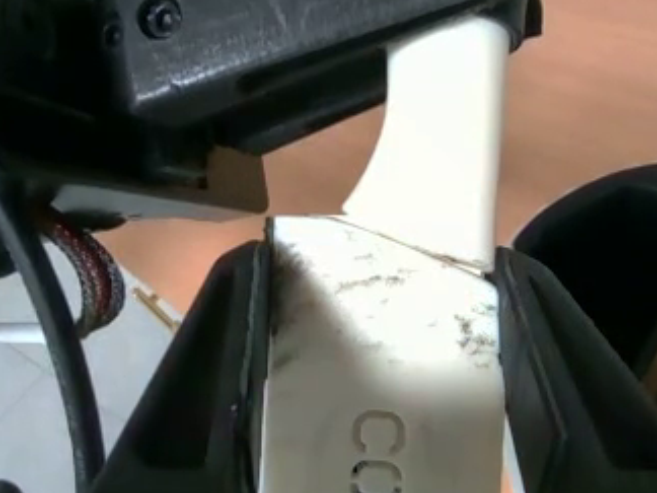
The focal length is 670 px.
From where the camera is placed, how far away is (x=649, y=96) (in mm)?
575

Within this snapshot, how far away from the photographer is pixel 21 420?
4.128ft

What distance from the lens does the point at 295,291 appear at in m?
0.13

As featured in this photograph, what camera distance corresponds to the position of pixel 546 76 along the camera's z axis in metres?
0.64

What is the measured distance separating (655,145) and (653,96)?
0.192 feet

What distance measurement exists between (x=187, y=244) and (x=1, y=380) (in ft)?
2.43

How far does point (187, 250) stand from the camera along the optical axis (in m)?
0.68

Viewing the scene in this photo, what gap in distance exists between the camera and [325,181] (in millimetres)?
660

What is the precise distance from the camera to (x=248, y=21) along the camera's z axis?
12.4 cm

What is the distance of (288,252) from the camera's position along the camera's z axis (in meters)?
0.13

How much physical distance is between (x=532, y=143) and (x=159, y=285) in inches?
14.96

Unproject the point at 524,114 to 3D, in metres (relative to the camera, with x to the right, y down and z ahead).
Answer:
(0.179, -0.121, 0.613)

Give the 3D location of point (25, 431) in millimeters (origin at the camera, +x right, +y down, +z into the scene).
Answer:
(-592, 360, 1269)

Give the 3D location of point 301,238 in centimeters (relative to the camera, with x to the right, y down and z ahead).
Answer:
(-0.6, -0.2, 13.2)

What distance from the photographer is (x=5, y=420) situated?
48.66 inches
